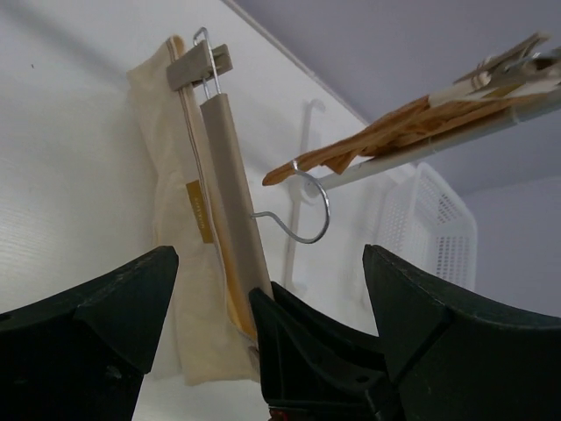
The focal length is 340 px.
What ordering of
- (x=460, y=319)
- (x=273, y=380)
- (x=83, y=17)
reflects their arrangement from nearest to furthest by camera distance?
1. (x=460, y=319)
2. (x=273, y=380)
3. (x=83, y=17)

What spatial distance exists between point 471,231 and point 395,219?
240mm

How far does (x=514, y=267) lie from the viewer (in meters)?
0.774

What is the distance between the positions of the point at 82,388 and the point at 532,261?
0.900 meters

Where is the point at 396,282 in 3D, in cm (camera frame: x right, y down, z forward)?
(3.7, 2.2, 11.0)

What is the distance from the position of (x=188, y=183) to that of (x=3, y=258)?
0.213 m

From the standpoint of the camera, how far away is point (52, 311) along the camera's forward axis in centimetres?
8.0

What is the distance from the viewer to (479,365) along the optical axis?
64 millimetres

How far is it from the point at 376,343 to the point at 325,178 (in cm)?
36.8

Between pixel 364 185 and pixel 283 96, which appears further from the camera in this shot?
pixel 364 185

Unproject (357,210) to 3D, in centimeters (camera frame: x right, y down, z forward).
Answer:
(15.3, -1.1, 71.0)

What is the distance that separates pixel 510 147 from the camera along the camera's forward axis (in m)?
0.756

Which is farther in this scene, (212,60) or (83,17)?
(83,17)

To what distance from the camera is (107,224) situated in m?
0.409

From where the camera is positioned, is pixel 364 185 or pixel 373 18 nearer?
pixel 373 18

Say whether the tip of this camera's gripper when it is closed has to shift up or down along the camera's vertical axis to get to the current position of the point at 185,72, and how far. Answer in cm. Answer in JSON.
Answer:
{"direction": "up", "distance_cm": 12.8}

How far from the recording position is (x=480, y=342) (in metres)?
0.064

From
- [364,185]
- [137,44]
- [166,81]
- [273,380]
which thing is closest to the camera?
[273,380]

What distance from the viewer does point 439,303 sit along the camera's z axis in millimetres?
82

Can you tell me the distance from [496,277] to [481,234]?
0.400 feet

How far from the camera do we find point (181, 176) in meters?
0.312

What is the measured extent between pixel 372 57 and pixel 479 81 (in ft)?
1.576

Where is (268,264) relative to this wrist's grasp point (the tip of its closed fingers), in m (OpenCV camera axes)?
(-0.017, 0.061, 0.396)

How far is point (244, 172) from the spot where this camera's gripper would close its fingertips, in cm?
12.2

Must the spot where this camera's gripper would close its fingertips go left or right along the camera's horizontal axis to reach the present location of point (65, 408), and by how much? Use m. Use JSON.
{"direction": "left", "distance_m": 0.044}

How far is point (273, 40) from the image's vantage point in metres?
0.641

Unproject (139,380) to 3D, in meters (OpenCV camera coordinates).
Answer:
(-0.049, 0.056, 0.115)
